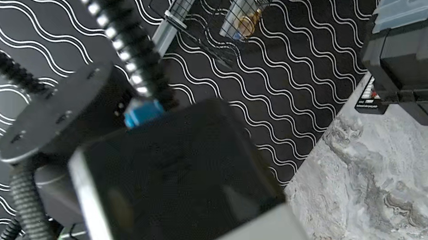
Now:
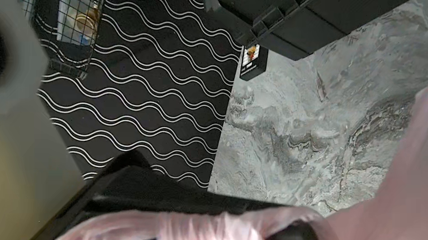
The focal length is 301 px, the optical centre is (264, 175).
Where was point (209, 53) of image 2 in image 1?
[330, 67]
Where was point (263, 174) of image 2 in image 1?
[347, 212]
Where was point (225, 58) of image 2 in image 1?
[343, 76]
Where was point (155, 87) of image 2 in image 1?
[272, 84]
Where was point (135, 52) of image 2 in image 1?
[267, 48]
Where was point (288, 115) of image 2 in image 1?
[394, 173]
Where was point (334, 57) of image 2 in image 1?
out of view
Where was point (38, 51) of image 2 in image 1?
moved
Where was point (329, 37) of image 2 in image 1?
out of view
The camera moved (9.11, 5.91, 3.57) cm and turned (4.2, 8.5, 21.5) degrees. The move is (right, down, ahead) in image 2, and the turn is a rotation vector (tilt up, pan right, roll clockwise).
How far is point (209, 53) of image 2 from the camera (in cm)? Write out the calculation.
Same point in image 1: (330, 67)
Lens distortion: small, but non-square pixels can throw off triangulation
Depth by eye ≈ 70.1 cm
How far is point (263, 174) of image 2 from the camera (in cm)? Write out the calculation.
Same point in image 1: (347, 212)
Lens distortion: small
Corrected for the turn = (347, 212) rotated by (-4.2, -8.5, -21.5) degrees = (313, 208)
Parallax in x = 313 - 263 = 50 px
Pixels from centre = 313 - 264 = 49 px
Depth = (focal length · move right - pixels from centre · move ahead) / parallax = (301 · 9.11 - 49 · 3.57) / 50 = (2742.11 - 174.93) / 50 = 2567.18 / 50 = 51.3 cm
